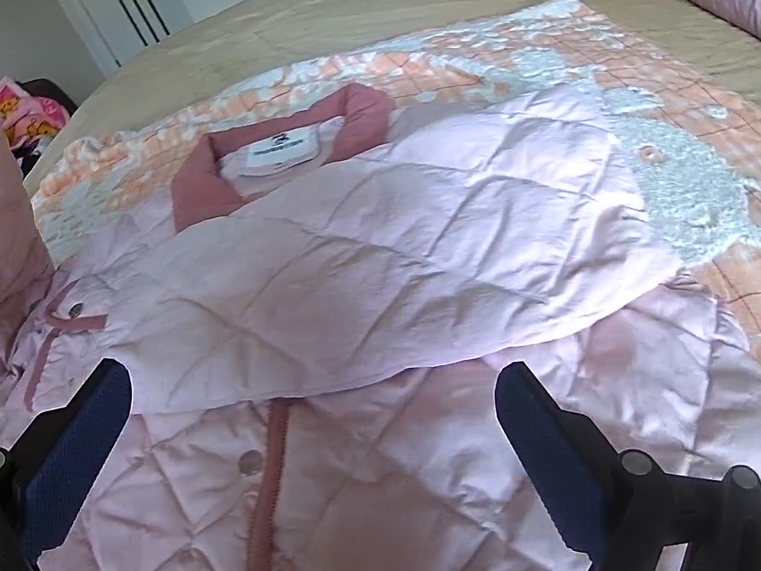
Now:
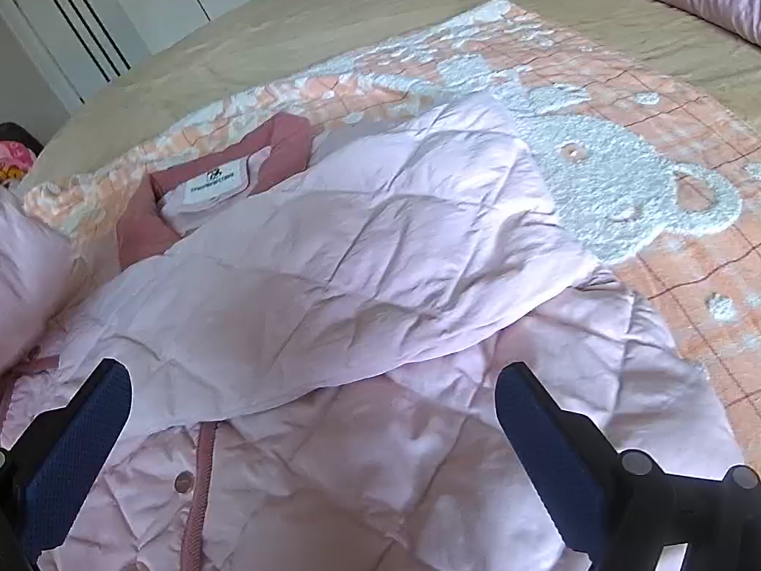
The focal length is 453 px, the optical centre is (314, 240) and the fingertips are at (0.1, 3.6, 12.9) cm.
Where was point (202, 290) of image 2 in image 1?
[281, 256]
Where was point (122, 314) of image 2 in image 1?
[186, 276]
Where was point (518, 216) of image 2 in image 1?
[614, 209]
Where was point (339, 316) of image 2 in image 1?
[438, 294]
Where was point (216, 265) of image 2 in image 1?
[297, 231]
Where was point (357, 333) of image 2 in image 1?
[461, 313]
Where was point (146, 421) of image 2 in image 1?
[212, 393]
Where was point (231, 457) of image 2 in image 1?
[310, 437]
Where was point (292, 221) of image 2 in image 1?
[382, 192]
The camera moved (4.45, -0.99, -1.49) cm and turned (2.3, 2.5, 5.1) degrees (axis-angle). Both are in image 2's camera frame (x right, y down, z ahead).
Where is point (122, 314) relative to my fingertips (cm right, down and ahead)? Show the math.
Same point in image 1: (186, 276)
Lens distortion: too large to triangulate
Estimated depth ≈ 31.8 cm
Right of the camera ≈ -14.5 cm
Down from the camera ≈ 5.6 cm
Offset = (right, down, depth) - fingertips = (-14.5, 5.6, 31.8) - (0.1, 3.6, 12.9) = (-14.6, 2.0, 18.9) cm
If I closed now, would that point be between the fingertips? no
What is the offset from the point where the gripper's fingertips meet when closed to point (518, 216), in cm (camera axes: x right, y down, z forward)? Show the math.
Same point in image 1: (614, 209)
Lens distortion: too large to triangulate
Estimated depth ≈ 24.3 cm
Right of the camera ≈ 11.8 cm
Down from the camera ≈ -1.4 cm
Offset = (right, down, depth) - fingertips = (11.8, -1.4, 24.3) - (0.1, 3.6, 12.9) = (11.7, -5.0, 11.4) cm
If I closed now, would that point be between the fingertips? no
